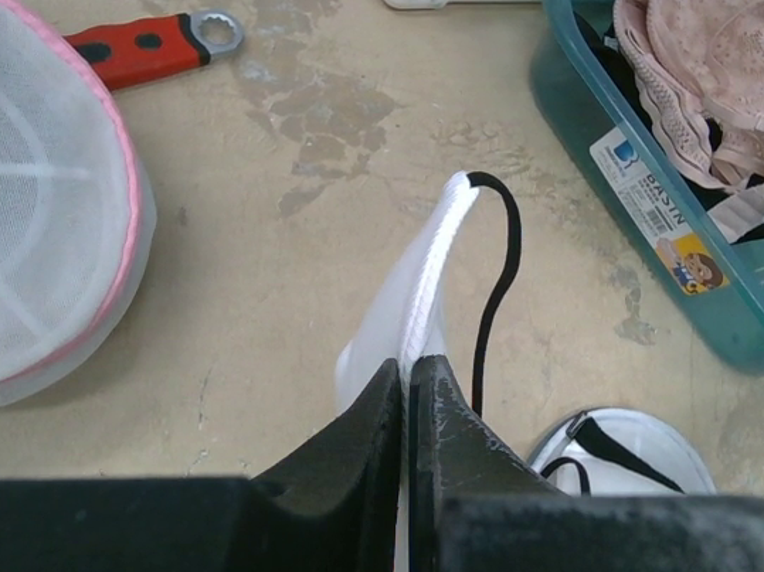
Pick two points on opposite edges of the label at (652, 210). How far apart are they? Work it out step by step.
Physical size ≈ 12.4 cm
Edge pixels: (601, 139), (710, 291)
Size in pixels = √((710 − 601)² + (291 − 139)²) = 187 px
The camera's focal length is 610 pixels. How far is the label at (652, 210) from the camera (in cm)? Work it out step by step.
Depth = focal length × physical size ÷ size in pixels = 610 × 12.4 ÷ 187 = 40.4 cm
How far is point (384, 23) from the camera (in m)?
0.428
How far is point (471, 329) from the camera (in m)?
0.376
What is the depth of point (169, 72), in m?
0.348
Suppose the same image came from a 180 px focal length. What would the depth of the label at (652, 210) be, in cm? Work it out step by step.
Depth = focal length × physical size ÷ size in pixels = 180 × 12.4 ÷ 187 = 11.9 cm
